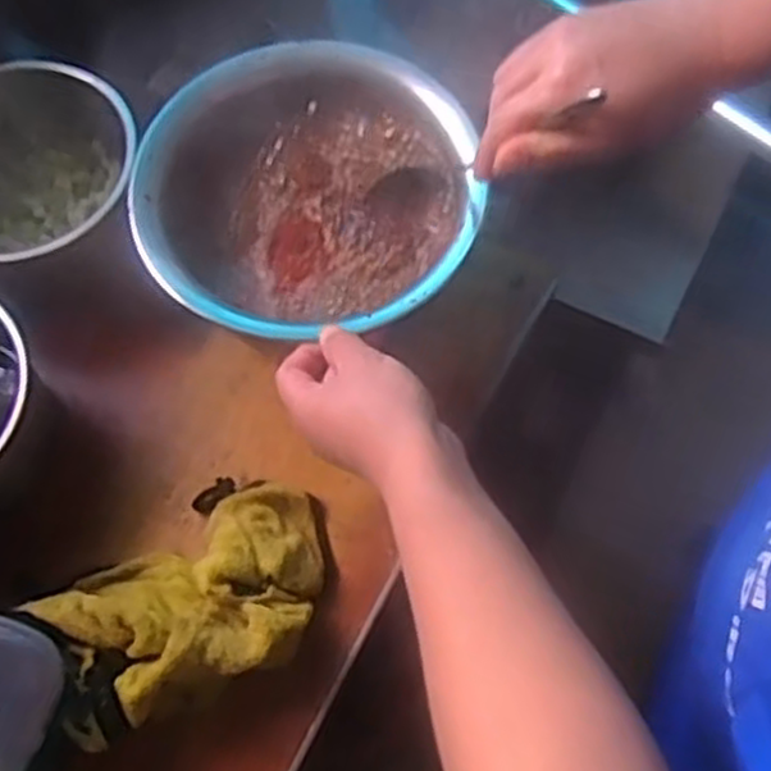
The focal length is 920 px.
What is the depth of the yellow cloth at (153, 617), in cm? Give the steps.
Opposite edges: (67, 673), (325, 542)
Actual size ≈ 17.6 cm
Apparent size = √((325 - 67)² + (673 - 542)²) = 289 px
Depth = focal length · actual size / apparent size = 920 · 17.6 / 289 = 56.0 cm
